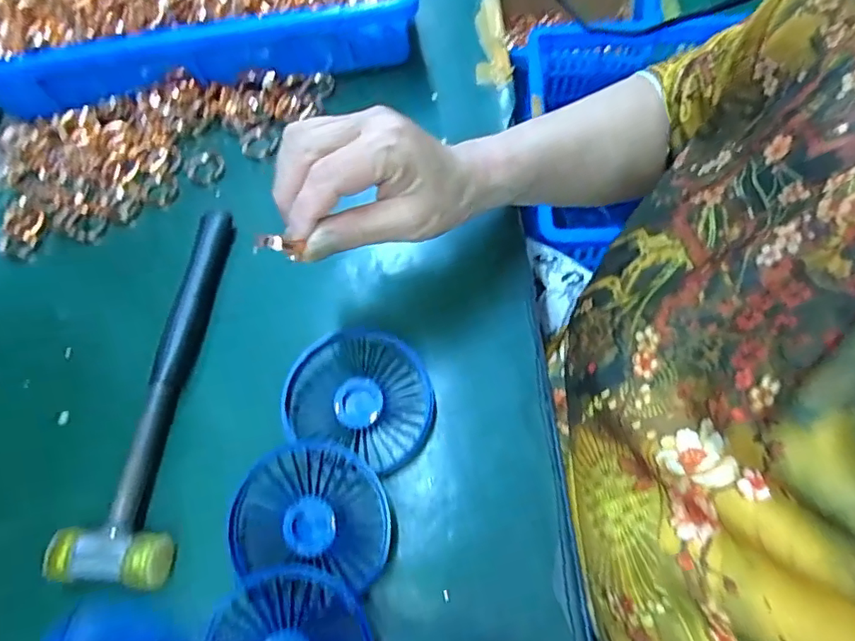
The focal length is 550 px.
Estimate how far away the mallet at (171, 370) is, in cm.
34.5
